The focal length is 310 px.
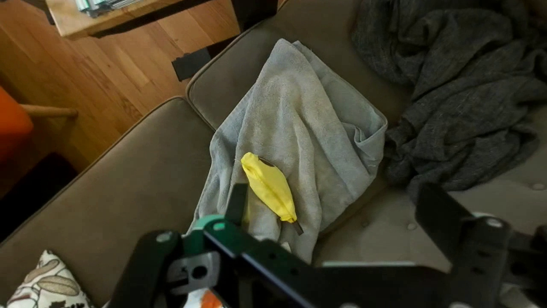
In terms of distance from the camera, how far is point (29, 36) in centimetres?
120.4

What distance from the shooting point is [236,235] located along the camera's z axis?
0.11m

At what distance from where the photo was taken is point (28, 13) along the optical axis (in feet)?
3.92

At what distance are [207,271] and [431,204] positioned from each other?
10.4cm

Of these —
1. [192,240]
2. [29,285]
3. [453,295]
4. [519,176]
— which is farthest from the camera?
[29,285]

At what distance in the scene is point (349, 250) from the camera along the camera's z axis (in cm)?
80.9

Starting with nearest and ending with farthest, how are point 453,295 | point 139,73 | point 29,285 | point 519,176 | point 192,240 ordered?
point 453,295 < point 192,240 < point 519,176 < point 29,285 < point 139,73

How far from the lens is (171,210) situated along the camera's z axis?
816mm

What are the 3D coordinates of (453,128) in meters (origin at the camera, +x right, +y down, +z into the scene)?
(0.389, -0.060, 0.685)

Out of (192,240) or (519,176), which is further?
(519,176)

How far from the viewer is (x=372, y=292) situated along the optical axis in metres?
0.09

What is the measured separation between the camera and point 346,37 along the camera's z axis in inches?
29.73

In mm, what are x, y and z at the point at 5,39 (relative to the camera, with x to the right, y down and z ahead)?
(-1030, -444, 1202)

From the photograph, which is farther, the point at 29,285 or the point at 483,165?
the point at 29,285

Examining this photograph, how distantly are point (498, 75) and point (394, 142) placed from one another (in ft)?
0.83

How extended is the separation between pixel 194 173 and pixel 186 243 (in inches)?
28.64

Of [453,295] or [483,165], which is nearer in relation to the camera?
[453,295]

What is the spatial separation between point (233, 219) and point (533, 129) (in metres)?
0.79

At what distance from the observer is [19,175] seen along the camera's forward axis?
1.29m

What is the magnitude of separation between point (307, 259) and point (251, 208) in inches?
7.83

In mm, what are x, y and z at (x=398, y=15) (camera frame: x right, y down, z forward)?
(278, -315, 705)

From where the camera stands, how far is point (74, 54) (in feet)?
3.99

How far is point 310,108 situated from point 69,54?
103.4 centimetres
